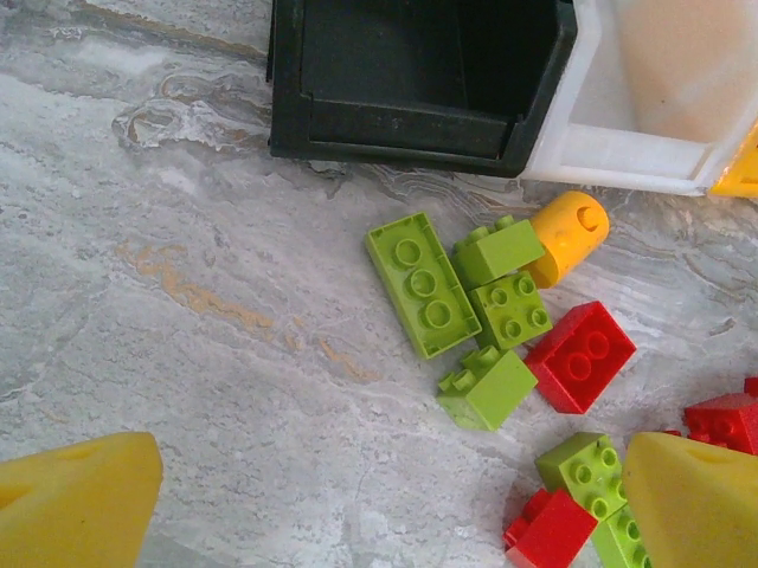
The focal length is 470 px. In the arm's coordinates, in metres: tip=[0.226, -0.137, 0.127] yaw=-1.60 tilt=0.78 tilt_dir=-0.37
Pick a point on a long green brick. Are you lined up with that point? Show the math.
Long green brick: at (417, 284)
Going straight down, the gripper lands at: (307, 437)
Offset right in the picture ≈ 0.047 m
Offset up in the picture ≈ 0.068 m
Picture right, in the arm's axes = (cos(yaw), sin(yaw)) = (cos(-1.60), sin(-1.60)) = (-0.029, -1.000)
Picture up, in the arm's axes = (-sin(yaw), cos(yaw)) = (1.000, -0.029)
Move = offset right * picture right + offset up * picture up = 0.047 * (-0.029, -1.000) + 0.068 * (1.000, -0.029) = (0.067, -0.049) m
New position = tip + move = (0.226, -0.137) + (0.067, -0.049) = (0.293, -0.186) m
Length of the move = sqrt(0.067^2 + (-0.049)^2) = 0.083 m
Lined up (within 0.02 m)? 0.083 >= 0.02, so no
